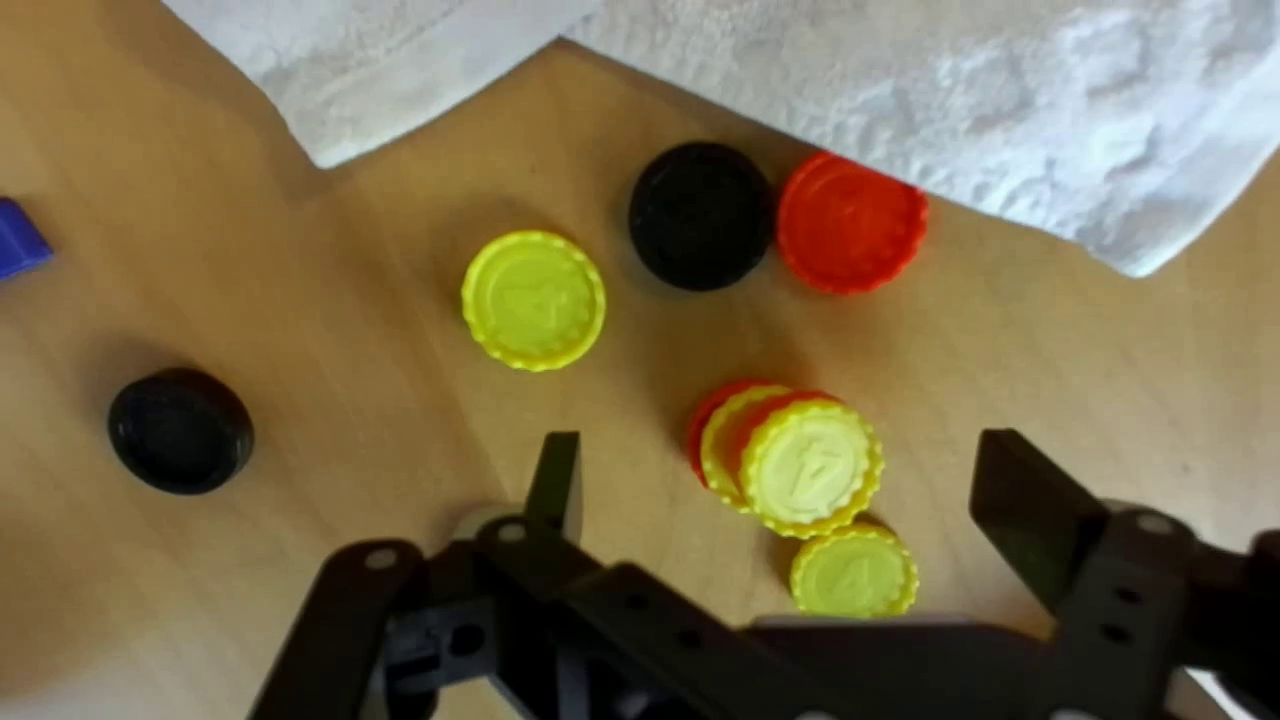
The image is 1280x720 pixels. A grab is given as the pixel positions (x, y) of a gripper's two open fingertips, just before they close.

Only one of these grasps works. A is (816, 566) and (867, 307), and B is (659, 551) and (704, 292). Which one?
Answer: A

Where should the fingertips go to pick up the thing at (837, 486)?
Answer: [[763, 537], [799, 330]]

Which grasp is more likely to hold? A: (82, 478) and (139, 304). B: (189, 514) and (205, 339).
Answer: B

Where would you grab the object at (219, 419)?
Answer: [[107, 339], [261, 509]]

